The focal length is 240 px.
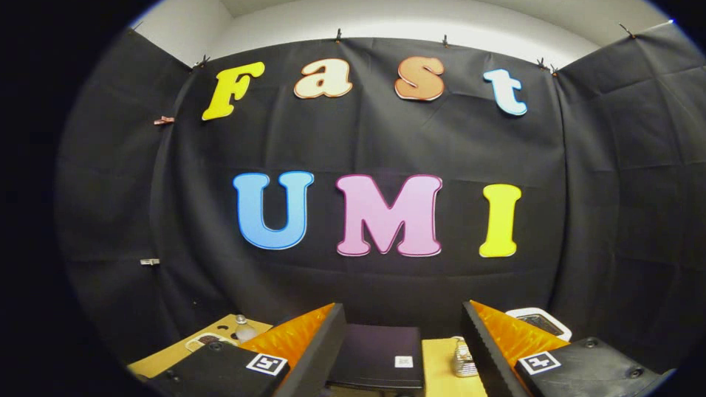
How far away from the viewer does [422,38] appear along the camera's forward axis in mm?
881

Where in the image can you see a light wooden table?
[440, 389]

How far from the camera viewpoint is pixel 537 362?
0.151ft

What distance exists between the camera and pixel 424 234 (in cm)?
78.0

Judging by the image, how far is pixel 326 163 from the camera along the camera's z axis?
2.788 ft

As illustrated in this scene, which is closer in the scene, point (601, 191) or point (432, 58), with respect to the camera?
point (601, 191)

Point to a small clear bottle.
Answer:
(244, 330)

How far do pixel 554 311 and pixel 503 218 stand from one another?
23.44 inches

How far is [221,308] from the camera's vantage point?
843 mm

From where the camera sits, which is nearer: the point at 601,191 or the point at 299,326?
the point at 299,326

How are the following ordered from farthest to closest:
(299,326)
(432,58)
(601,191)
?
1. (432,58)
2. (601,191)
3. (299,326)

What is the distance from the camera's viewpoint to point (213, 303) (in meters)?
0.843

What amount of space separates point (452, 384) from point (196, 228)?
1.112 metres

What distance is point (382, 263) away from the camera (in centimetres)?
78.8

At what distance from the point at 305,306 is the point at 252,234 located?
14.39 inches

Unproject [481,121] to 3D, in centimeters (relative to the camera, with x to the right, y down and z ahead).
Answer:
(48.1, -35.5, 80.1)

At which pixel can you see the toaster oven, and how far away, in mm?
(375,374), 294 mm

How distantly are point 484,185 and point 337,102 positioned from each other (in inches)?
25.81

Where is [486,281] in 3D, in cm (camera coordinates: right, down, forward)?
(47.0, 34.9, 73.0)

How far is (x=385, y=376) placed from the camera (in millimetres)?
286
